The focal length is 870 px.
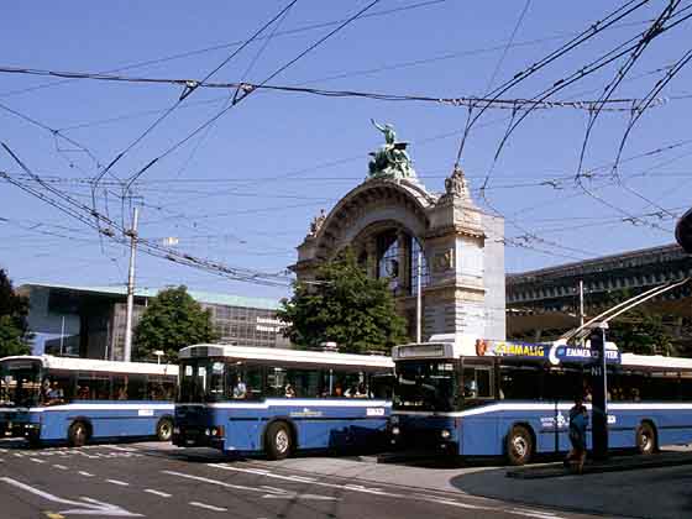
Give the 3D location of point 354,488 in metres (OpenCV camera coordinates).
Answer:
(0.15, 4.19, 15.91)

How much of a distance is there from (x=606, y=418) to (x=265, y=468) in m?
8.08

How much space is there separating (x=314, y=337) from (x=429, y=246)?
54.8 feet

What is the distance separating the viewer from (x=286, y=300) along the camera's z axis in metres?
47.9

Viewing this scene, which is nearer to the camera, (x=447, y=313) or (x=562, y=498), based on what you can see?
(x=562, y=498)

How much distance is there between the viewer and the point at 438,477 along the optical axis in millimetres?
18487

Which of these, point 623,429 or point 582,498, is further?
point 623,429

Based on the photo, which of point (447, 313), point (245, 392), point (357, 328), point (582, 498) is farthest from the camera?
point (447, 313)

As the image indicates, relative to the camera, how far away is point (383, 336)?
45631 millimetres

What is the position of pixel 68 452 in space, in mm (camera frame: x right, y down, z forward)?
(-7585, 5289, 23934)

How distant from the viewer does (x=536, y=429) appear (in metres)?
21.1

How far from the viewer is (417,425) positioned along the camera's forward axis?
2037 centimetres

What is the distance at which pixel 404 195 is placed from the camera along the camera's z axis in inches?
2482

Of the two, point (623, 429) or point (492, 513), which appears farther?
point (623, 429)

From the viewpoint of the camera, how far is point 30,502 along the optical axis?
42.2ft

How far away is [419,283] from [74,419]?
21621mm

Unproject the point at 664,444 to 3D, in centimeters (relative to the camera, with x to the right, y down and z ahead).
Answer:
(876, 509, 2385)

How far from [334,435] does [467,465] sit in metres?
3.79

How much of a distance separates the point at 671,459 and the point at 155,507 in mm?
13196

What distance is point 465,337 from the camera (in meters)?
20.4

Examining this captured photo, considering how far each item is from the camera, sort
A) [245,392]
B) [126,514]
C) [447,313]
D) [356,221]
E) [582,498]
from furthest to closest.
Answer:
[356,221] → [447,313] → [245,392] → [582,498] → [126,514]

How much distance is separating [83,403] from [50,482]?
10.8m

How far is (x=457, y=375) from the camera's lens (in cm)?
2013
